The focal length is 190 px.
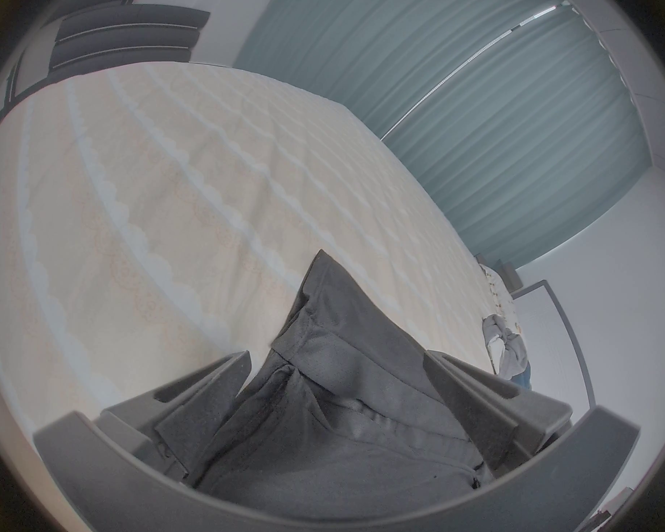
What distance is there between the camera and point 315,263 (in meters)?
0.176

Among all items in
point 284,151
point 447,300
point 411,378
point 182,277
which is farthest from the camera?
point 447,300

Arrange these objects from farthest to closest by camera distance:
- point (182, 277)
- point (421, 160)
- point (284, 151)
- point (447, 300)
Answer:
point (421, 160) → point (447, 300) → point (284, 151) → point (182, 277)

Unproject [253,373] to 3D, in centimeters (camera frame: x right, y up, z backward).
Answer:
(-5.2, -7.1, -10.9)

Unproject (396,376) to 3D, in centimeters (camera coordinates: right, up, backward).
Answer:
(6.6, -11.5, -17.3)

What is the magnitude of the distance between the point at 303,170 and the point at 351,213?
0.100 meters

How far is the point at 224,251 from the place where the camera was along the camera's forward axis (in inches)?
5.33

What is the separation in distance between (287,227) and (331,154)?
263mm

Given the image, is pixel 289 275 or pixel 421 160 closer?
pixel 289 275

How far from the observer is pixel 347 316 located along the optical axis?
17.2cm

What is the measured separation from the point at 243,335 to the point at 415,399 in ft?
0.636

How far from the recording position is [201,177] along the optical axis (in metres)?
0.148

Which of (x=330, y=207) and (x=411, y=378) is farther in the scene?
(x=330, y=207)

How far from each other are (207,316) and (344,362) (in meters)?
0.110

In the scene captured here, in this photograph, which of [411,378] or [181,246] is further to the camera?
[411,378]

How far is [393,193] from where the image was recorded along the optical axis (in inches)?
19.69

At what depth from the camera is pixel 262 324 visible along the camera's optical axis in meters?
0.130

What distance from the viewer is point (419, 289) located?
12.38 inches

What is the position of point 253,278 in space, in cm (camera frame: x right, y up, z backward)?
(-6.2, -1.0, -14.2)

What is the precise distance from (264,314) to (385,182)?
1.649 ft

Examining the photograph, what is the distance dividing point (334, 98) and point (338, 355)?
1730 mm

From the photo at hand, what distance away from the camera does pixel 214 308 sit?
0.113m

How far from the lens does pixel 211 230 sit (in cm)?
13.5
